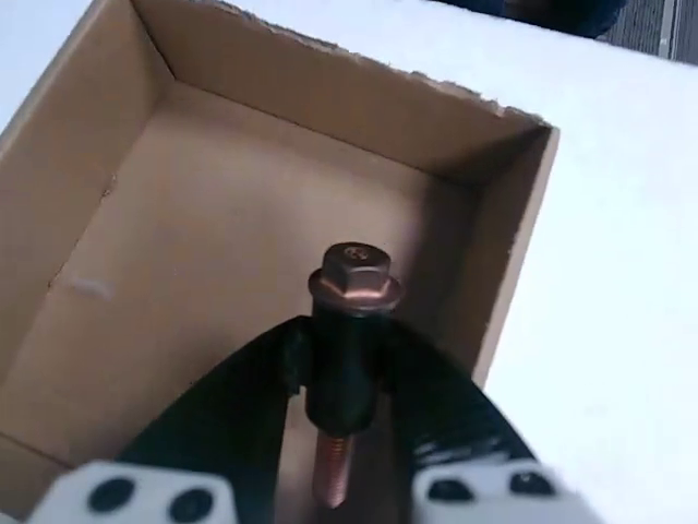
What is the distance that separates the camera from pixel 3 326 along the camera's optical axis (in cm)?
16.7

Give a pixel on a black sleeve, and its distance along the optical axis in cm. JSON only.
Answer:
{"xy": [339, 377], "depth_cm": 12.8}

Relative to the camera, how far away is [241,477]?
0.259ft

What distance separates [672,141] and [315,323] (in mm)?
175

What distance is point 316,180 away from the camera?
19.7cm

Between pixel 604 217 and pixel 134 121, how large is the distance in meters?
0.189

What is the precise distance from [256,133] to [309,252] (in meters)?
0.057

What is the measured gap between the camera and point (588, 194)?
0.654ft

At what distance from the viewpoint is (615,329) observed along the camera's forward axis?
184 mm

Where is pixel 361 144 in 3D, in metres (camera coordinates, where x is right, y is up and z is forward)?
(0.001, 0.047, 0.198)

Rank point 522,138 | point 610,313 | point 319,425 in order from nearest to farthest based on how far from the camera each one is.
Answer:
point 319,425, point 522,138, point 610,313

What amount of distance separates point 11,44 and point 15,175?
0.377ft

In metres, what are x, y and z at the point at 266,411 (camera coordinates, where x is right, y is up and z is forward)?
(-0.018, -0.029, 0.097)

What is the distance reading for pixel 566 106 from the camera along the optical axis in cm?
21.1

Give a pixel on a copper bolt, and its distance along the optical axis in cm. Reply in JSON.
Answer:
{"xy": [356, 281], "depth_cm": 12.1}

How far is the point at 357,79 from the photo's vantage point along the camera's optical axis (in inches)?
6.49

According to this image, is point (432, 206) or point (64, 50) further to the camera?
point (432, 206)

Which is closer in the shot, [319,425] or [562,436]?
[319,425]

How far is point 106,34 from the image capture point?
0.163m
